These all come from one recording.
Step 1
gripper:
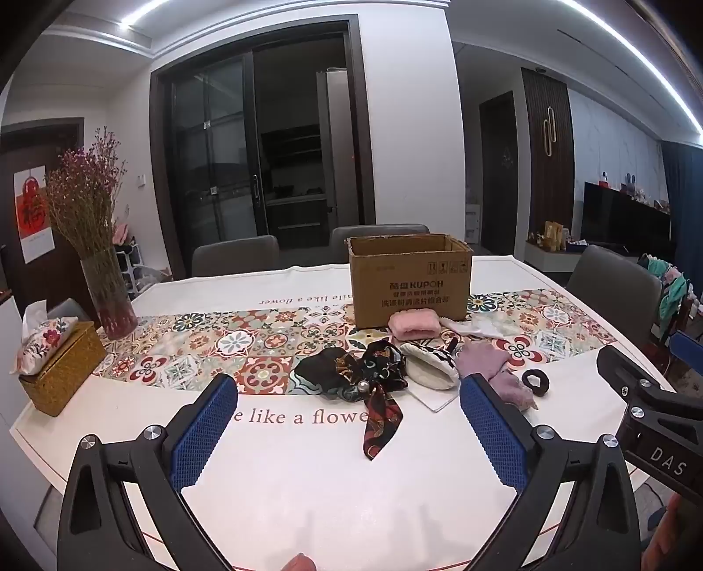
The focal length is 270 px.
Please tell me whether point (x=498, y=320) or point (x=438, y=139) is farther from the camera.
point (x=438, y=139)

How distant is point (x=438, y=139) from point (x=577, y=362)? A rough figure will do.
150 cm

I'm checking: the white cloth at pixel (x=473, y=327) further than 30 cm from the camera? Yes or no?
yes

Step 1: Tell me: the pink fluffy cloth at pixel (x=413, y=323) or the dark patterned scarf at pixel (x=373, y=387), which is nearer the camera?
the dark patterned scarf

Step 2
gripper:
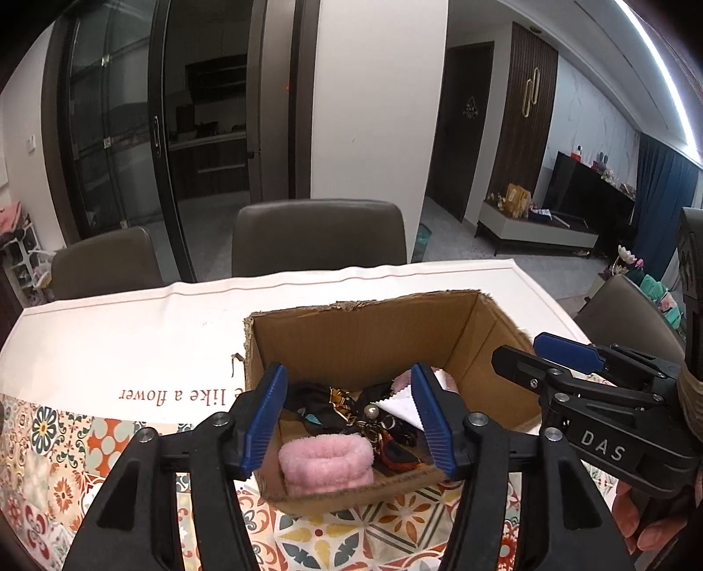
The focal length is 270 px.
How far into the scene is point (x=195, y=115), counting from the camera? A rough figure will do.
238 cm

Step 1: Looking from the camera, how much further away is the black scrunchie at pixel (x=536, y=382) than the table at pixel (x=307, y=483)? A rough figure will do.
9 cm

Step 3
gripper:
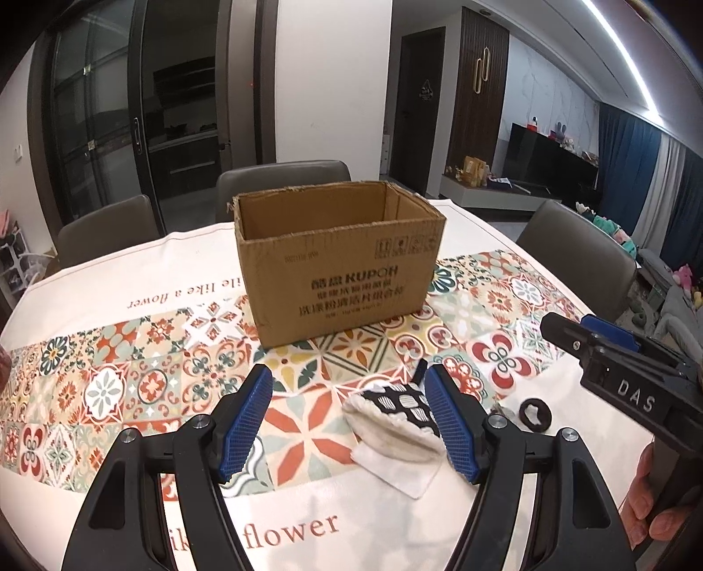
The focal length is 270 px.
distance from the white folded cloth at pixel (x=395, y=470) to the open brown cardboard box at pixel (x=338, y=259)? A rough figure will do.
22 cm

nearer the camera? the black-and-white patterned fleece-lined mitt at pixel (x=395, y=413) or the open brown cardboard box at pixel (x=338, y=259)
the black-and-white patterned fleece-lined mitt

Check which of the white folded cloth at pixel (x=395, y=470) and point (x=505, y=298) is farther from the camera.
point (x=505, y=298)

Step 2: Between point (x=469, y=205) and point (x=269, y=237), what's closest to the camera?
point (x=269, y=237)

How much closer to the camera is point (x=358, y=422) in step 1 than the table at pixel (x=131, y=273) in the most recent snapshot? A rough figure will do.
11 cm

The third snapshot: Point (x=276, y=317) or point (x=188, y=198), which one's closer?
point (x=276, y=317)

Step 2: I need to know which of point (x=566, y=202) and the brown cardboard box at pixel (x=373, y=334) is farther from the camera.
point (x=566, y=202)

